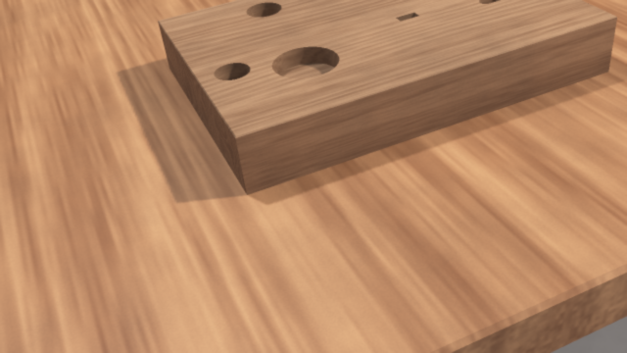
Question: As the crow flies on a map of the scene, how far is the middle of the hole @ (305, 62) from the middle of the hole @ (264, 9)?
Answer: 3 inches.

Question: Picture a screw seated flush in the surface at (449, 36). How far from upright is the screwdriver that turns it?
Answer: 0 degrees.

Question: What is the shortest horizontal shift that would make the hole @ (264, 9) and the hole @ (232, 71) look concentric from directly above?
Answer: 3 inches.

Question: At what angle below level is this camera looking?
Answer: 36 degrees.

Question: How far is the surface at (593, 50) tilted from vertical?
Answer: 0 degrees.

